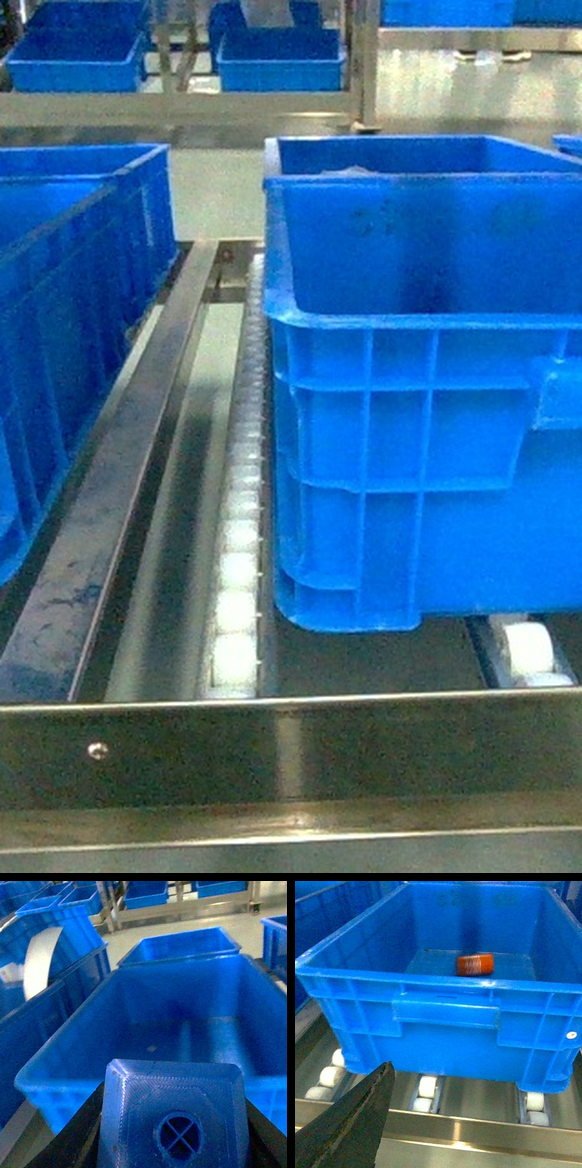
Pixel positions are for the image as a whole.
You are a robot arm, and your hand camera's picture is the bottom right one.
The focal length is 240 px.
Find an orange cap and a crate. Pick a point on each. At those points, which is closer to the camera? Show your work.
Orange cap: at (474, 963), depth ≈ 51.7 cm
Crate: at (460, 1025), depth ≈ 23.3 cm
Comparison: 23.3 < 51.7
Closer to the camera: crate
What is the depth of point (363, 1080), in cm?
8.7
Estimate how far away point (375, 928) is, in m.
0.390
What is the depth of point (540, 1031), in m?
0.241
